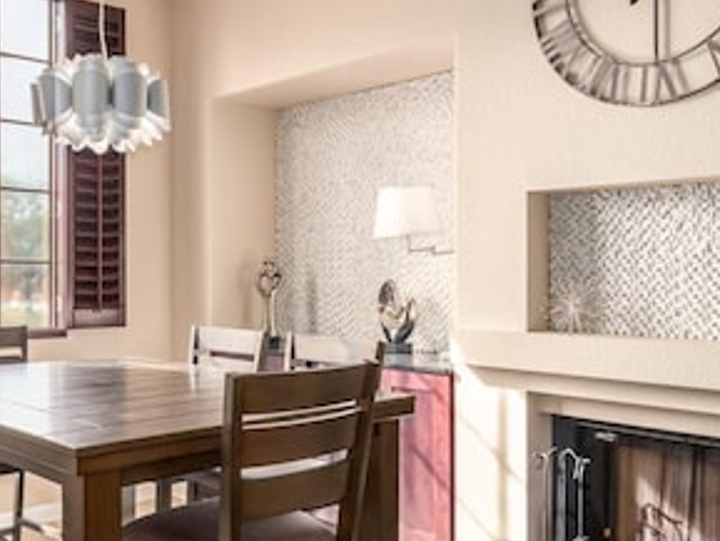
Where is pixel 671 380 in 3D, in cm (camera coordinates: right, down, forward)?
(94, 33, 258)

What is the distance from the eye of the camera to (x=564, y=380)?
2872 mm

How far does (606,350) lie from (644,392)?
0.17m

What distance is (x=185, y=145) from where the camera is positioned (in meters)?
4.43

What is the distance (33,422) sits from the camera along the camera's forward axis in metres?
1.80

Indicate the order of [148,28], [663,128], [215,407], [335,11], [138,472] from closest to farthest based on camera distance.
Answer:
1. [138,472]
2. [215,407]
3. [663,128]
4. [335,11]
5. [148,28]

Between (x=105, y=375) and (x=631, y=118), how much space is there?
190 centimetres

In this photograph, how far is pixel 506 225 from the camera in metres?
3.06

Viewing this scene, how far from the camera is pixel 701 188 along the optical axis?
9.28 ft

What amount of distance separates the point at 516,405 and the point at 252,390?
1.58m

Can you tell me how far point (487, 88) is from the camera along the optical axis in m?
3.11

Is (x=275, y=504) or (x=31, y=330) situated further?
(x=31, y=330)

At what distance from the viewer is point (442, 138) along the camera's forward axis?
374 cm

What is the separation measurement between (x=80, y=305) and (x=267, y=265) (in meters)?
0.98

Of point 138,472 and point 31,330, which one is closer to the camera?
point 138,472

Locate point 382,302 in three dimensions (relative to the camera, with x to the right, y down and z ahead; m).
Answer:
(0.09, 0.15, 3.75)

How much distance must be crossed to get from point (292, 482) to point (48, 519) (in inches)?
105

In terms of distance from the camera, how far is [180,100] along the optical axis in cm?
450

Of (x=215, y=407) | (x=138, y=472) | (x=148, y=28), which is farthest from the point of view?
(x=148, y=28)

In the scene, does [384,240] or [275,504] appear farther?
[384,240]

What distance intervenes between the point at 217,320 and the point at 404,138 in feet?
4.46

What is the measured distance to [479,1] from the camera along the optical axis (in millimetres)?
3137

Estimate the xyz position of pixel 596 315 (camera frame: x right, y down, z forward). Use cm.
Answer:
(85, 16, 304)
